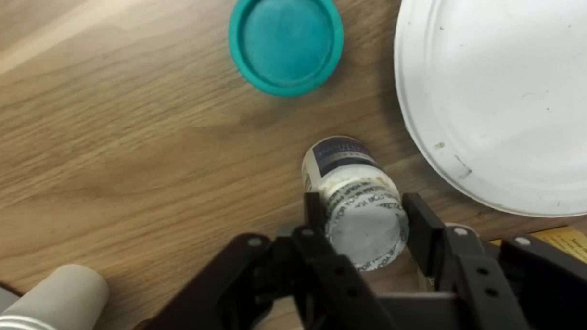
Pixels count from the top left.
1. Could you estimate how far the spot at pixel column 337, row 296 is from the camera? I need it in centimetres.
8.6 centimetres
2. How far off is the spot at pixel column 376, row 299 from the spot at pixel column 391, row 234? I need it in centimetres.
7.7 centimetres
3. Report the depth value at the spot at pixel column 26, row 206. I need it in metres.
0.256 metres
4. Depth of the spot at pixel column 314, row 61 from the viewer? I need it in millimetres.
161 millimetres
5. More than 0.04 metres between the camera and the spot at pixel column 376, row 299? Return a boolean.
True
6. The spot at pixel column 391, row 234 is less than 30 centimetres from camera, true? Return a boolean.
True
